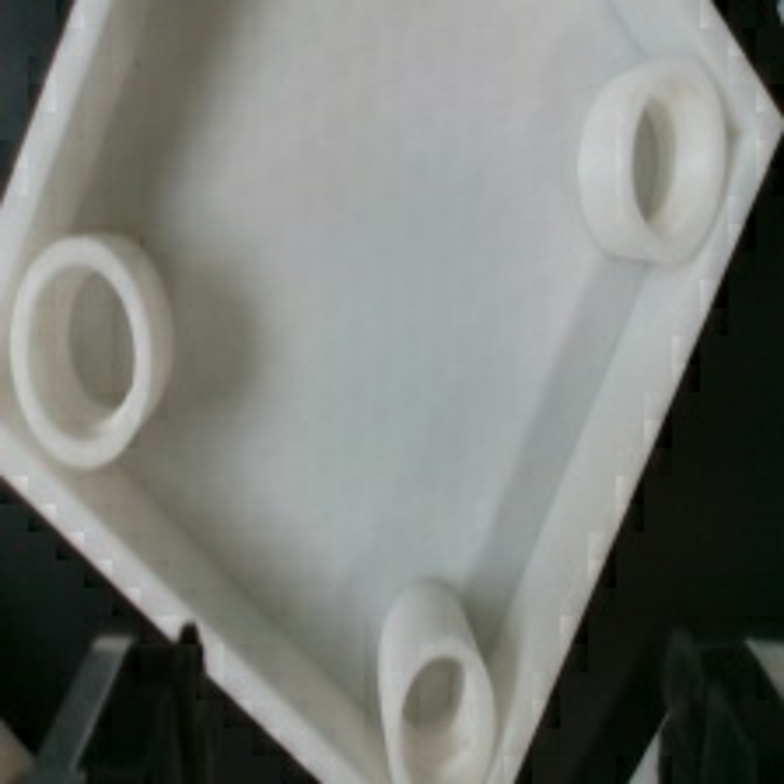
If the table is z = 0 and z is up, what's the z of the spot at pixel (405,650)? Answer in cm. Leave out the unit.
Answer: 1.9
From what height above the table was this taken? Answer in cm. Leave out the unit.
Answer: 17.3
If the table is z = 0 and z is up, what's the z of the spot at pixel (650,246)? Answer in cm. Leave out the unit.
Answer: 2.7
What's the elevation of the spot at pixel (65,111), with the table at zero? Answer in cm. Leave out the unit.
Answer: 2.3
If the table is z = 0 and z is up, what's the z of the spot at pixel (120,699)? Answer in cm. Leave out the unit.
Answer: 10.1
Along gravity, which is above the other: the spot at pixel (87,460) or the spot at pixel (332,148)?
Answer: spot at pixel (87,460)
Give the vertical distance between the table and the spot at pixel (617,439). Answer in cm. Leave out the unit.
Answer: 2.0
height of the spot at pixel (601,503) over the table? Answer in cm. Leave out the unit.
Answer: 2.5
